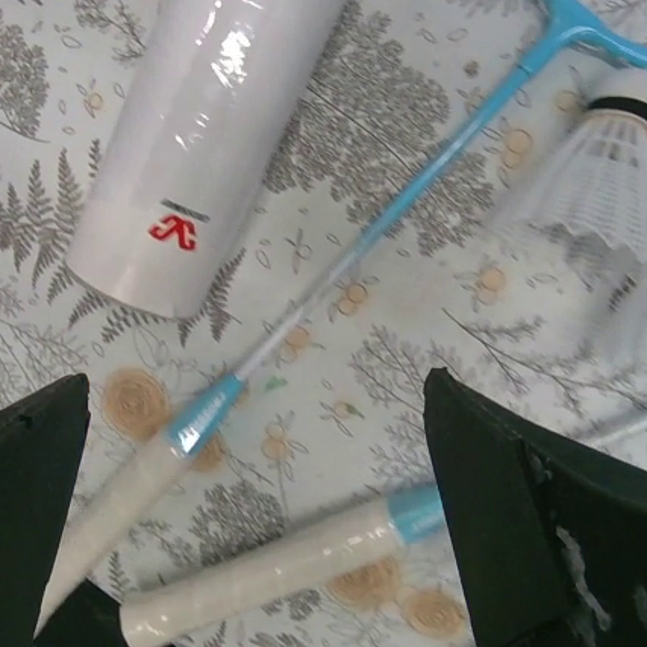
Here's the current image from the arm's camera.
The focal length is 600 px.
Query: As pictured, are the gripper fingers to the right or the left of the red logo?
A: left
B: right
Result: B: right
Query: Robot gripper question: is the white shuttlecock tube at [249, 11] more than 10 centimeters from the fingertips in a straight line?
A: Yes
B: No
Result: A: Yes
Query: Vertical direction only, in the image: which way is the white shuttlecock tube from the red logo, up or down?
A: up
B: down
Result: A: up
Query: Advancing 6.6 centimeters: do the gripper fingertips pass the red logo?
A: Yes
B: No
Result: B: No
